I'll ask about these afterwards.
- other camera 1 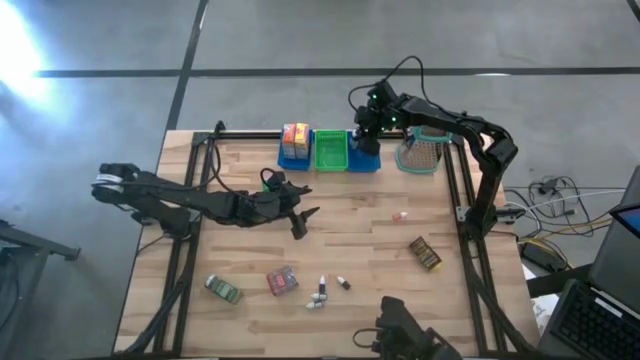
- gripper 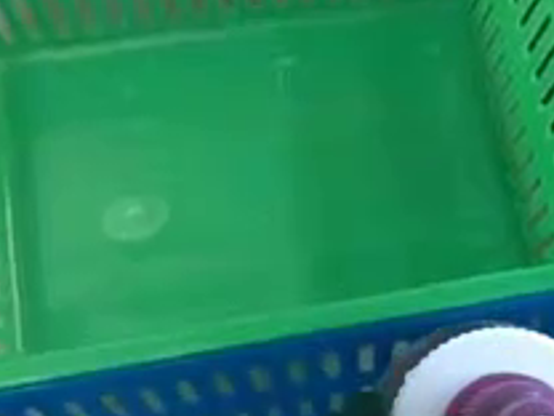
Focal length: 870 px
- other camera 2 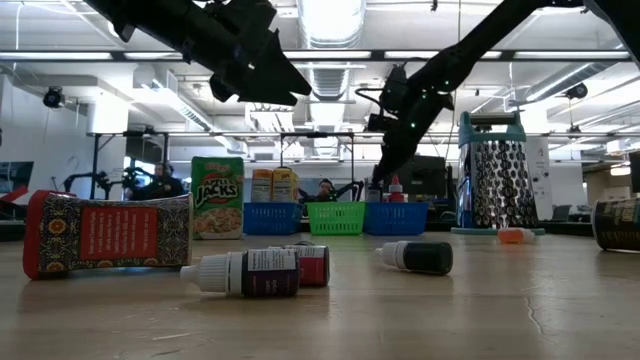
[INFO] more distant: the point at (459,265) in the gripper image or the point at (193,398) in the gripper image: the point at (459,265) in the gripper image
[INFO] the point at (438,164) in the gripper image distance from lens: 23 centimetres
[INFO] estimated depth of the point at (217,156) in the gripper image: 23 centimetres
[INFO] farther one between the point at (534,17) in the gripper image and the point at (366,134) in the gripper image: the point at (366,134) in the gripper image
